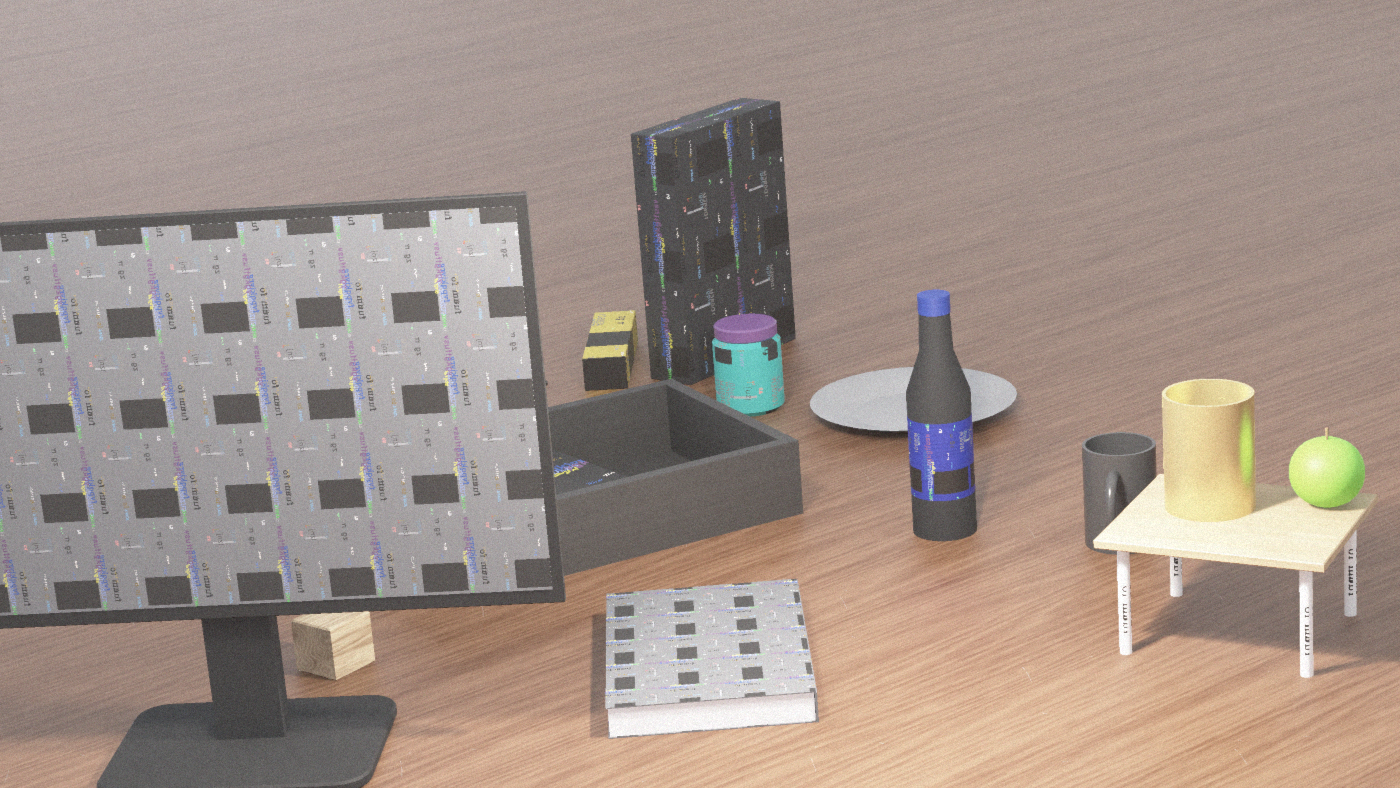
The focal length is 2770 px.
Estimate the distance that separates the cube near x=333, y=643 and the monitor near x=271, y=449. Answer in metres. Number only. 0.27
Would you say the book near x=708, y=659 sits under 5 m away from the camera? yes
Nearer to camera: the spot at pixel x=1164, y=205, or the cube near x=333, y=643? cube near x=333, y=643
